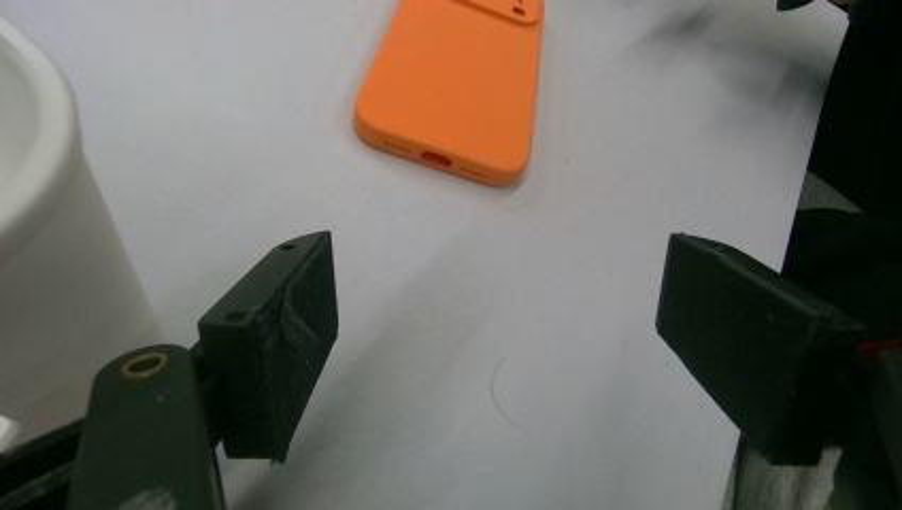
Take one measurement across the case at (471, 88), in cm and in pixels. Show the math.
True size ≈ 7.8 cm
Opposite edges: (364, 78), (535, 95)
Size in the image = √((535 − 364)² + (95 − 78)²) = 172 px
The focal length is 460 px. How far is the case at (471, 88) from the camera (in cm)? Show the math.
Depth = focal length × true size ÷ size in the image = 460 × 7.8 ÷ 172 = 20.9 cm
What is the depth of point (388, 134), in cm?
17.7
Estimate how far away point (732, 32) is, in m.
0.335
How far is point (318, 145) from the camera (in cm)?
17.7
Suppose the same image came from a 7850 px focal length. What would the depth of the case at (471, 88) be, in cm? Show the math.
Depth = focal length × true size ÷ size in the image = 7850 × 7.8 ÷ 172 = 356.0 cm
